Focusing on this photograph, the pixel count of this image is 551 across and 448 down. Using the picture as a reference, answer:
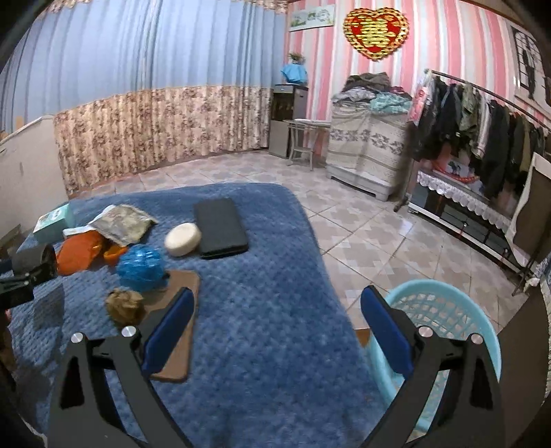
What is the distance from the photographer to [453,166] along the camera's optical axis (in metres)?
1.48

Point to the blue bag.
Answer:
[139,267]

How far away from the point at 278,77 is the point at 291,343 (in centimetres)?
325.3

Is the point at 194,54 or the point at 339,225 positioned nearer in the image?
the point at 339,225

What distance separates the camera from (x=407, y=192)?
1.84 m

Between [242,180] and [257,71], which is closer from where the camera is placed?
[242,180]

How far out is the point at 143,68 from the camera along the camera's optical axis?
143.8 cm

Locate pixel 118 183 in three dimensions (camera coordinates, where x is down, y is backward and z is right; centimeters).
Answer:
(-47.2, -181.2, -171.8)

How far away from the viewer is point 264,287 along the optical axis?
0.874ft

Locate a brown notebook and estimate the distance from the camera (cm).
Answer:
(179, 357), 16.9 cm

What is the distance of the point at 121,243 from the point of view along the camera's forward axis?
268 mm

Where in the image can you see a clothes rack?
(482,138)

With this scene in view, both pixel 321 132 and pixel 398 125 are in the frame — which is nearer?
pixel 398 125

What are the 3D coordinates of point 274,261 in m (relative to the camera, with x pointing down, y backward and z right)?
(0.051, -0.305, -0.002)

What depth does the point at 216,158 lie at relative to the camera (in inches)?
101.73

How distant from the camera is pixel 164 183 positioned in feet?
5.97

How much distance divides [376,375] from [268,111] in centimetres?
314.3

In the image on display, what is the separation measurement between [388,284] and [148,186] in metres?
2.07

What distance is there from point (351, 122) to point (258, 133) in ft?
4.92

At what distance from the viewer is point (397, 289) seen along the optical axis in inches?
10.21

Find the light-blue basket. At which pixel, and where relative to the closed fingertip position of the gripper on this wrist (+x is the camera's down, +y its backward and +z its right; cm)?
(444, 310), offset (11.5, -14.1, 30.2)
